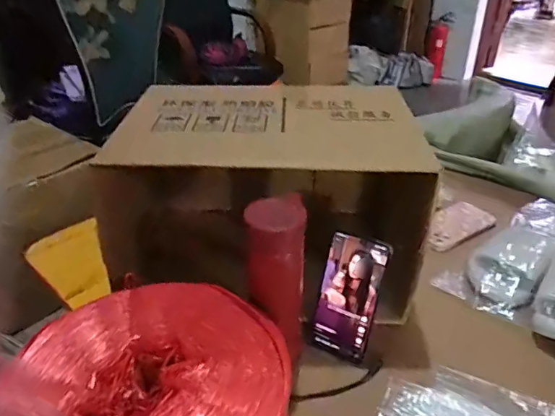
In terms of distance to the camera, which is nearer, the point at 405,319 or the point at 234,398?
the point at 234,398

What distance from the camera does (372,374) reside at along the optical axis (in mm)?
616

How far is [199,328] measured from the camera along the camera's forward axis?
50.8cm

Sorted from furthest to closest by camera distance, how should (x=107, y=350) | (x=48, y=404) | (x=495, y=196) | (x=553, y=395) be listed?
1. (x=495, y=196)
2. (x=553, y=395)
3. (x=107, y=350)
4. (x=48, y=404)

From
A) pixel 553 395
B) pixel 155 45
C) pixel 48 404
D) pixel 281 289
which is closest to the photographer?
pixel 48 404

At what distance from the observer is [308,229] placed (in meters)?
0.934

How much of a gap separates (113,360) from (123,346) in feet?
0.060

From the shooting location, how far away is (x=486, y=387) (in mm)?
596

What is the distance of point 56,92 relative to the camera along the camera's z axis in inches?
75.13

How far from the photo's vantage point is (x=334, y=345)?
63.6 centimetres

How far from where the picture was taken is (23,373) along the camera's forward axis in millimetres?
459

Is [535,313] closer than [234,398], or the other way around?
[234,398]

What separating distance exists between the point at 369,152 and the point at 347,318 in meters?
0.212

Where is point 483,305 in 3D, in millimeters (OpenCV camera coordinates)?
(302, 144, 718)

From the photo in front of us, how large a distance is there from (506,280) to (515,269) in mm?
24

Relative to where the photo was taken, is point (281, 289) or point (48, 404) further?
point (281, 289)

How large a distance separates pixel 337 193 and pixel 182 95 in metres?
0.337

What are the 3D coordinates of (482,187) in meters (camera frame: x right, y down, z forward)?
(0.461, -0.046, 1.102)

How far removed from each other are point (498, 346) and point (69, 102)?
5.930 feet

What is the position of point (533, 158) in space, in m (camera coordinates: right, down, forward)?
(0.624, -0.121, 1.191)

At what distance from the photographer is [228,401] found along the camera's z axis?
1.445ft

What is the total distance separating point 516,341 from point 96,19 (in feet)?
5.361

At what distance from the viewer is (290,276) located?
0.560 m
